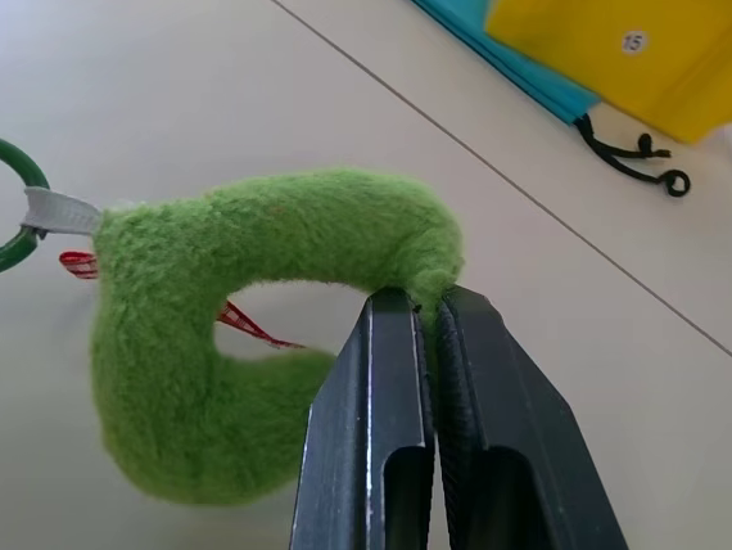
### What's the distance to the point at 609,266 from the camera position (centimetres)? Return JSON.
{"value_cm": 22.0}

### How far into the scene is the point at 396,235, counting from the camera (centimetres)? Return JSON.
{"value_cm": 9.7}

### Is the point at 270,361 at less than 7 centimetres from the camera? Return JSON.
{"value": false}

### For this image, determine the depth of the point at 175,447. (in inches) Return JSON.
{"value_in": 3.3}

